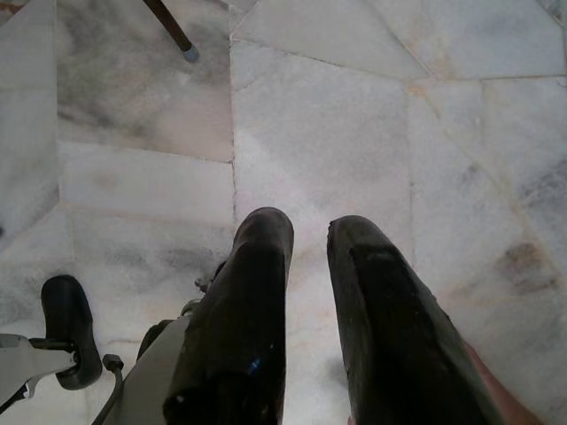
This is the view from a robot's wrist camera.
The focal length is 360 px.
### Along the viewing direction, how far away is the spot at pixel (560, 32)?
674 millimeters

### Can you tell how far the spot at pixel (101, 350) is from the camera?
636 millimeters

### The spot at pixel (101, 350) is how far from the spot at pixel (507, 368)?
741 millimeters

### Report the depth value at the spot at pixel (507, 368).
660 millimeters

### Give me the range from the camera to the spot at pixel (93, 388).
640 millimeters

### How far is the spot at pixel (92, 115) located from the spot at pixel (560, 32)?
882 millimeters

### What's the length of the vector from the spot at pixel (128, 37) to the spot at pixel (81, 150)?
220 millimeters

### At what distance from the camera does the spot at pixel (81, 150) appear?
637 millimeters

